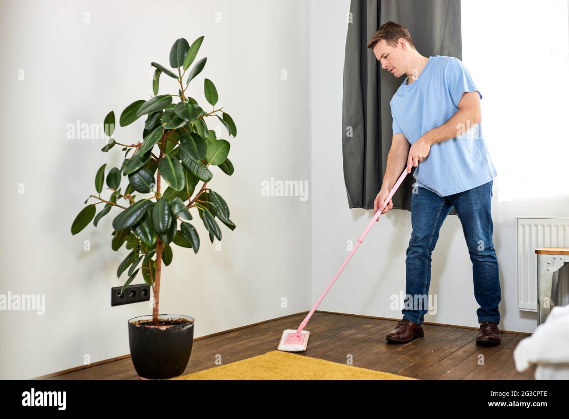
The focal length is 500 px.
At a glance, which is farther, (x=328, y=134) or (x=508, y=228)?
(x=328, y=134)

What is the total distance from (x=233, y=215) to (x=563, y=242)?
1.61m

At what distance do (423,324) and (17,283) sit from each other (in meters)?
2.03

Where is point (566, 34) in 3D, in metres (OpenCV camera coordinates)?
(1.36, -0.84, 2.43)

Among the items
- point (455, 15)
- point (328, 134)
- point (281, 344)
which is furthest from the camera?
point (328, 134)

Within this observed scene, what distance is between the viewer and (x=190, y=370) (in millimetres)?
1918

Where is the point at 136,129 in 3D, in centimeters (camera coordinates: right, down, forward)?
(-65, -35, 219)

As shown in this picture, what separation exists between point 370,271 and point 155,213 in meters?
1.70

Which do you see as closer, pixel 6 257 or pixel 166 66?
pixel 6 257

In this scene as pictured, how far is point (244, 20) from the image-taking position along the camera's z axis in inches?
110

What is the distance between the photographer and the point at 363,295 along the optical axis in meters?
3.04

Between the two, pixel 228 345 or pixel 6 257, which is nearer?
pixel 6 257

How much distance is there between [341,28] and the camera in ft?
10.5

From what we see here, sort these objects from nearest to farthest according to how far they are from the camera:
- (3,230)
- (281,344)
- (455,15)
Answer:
(3,230)
(281,344)
(455,15)

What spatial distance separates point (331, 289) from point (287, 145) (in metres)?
0.94

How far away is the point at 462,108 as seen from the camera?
2281 millimetres

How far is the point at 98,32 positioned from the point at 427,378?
185 centimetres

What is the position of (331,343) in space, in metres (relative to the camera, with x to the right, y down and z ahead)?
(0.22, 0.63, 2.35)

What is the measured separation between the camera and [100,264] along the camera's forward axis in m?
2.03

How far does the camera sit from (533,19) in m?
2.51

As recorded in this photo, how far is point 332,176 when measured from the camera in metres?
3.21

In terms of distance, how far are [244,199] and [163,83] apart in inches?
29.8

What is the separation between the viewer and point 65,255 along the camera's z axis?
1.91 meters
